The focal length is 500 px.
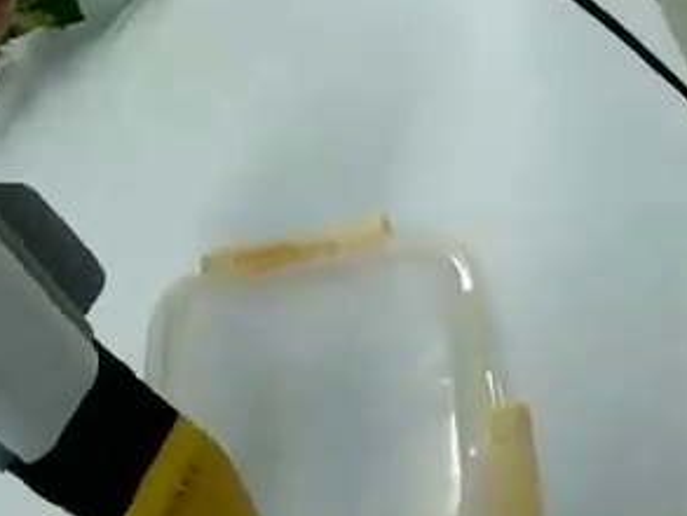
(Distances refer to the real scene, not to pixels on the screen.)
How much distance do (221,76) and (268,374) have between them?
0.230 metres

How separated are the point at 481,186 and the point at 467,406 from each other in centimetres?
10.3

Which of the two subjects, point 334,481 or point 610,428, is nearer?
point 610,428

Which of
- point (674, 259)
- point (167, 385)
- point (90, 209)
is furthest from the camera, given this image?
point (90, 209)

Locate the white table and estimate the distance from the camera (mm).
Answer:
[423, 57], 281 mm

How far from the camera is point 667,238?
0.604ft

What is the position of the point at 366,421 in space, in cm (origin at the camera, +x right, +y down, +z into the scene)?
(0.9, 6.5, 19.3)

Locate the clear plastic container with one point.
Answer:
(338, 505)

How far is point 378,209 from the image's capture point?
23.7 cm

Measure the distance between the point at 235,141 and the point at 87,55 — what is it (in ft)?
1.070

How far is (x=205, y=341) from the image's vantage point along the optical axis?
0.236 metres

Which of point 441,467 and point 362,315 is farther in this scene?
point 362,315

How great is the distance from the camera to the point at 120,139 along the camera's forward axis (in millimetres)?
351

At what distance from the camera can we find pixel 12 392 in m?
0.048

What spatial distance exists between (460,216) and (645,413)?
0.117m

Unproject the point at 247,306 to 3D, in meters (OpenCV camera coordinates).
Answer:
(-0.047, 0.023, 0.237)

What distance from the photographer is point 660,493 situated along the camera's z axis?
0.140m

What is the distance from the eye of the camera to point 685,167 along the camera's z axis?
19.6 cm

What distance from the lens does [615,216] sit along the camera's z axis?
0.644 feet
